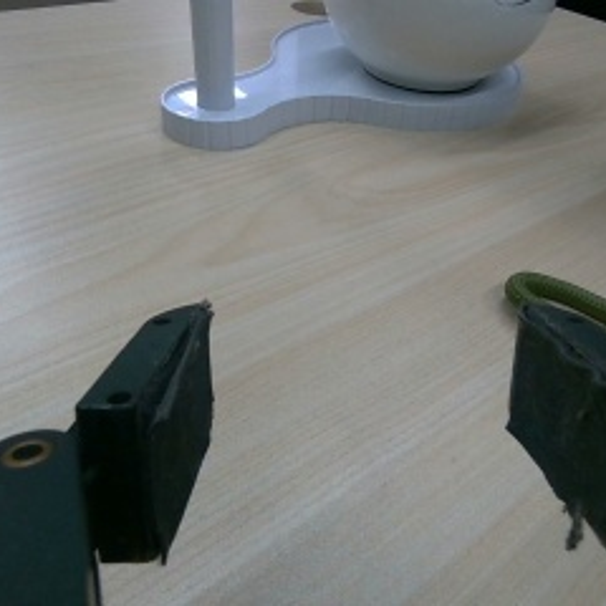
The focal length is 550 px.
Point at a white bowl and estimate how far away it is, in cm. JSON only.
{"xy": [430, 44], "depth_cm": 28.2}
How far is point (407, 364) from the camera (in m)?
0.180
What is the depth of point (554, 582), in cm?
13.2
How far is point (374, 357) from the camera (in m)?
0.181
